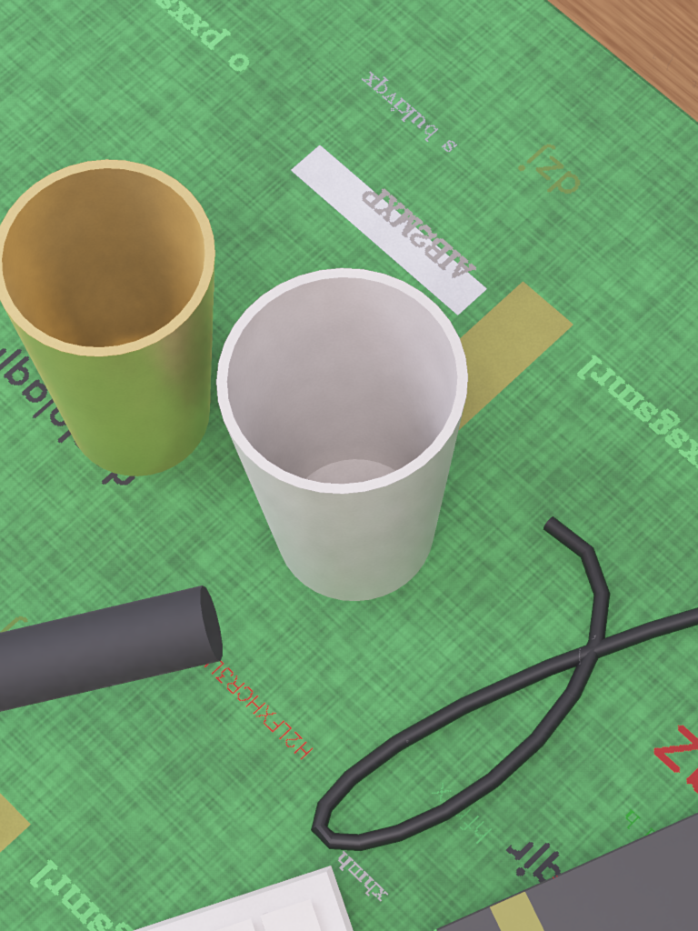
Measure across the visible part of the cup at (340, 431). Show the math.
Real size: about 7.0 cm
Endpoints: (219, 404), (450, 457)
Size in pixels = sqrt((450 - 219)^2 + (457 - 404)^2) = 237 px
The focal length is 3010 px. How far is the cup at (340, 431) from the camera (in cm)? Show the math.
Depth = focal length * real size / size in pixels = 3010 * 7.0 / 237 = 88.9 cm
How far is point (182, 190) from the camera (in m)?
0.917
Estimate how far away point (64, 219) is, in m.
0.938
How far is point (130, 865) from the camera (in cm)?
94.0
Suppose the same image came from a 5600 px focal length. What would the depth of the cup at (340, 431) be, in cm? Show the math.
Depth = focal length * real size / size in pixels = 5600 * 7.0 / 237 = 165.4 cm
